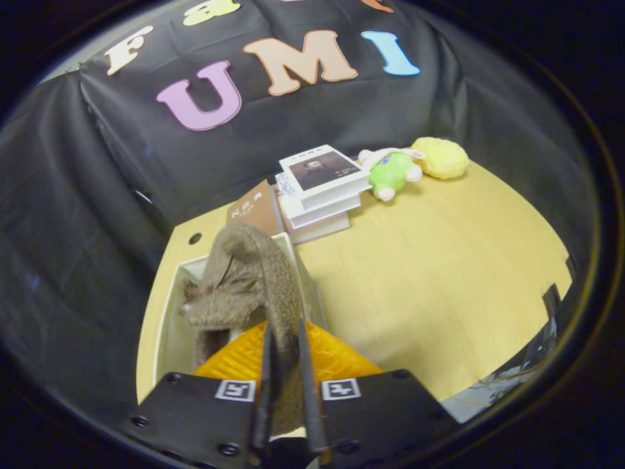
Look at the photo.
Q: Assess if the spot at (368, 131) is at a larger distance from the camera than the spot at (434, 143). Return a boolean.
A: True
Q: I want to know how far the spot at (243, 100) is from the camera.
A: Approx. 0.60 m.
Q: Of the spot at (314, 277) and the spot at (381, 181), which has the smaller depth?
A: The spot at (314, 277).
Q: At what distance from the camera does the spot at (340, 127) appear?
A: Approx. 0.73 m.
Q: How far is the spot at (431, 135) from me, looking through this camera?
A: Approx. 0.75 m.
